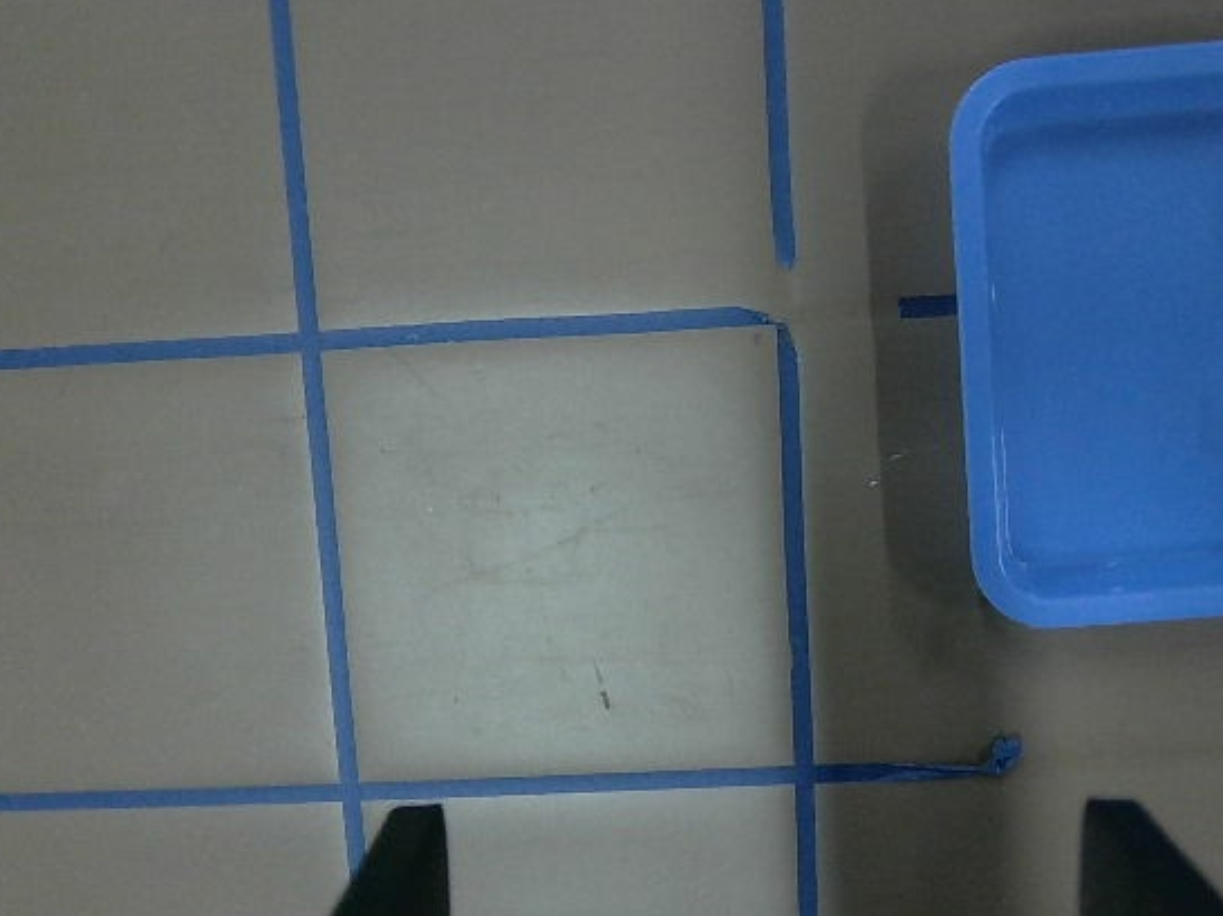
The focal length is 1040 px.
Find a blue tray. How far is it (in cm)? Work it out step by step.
Pixel: (1183, 207)
Endpoints: (1172, 47), (1202, 615)
Apparent span = √((1202 − 1172)² + (615 − 47)²) = 569 px
Physical span ≈ 26.6 cm
Distance = focal length × physical span ÷ apparent span = 1040 × 26.6 ÷ 569 = 48.6 cm
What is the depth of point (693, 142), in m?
0.508
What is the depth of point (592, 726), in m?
0.543
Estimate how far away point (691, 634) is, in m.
0.536
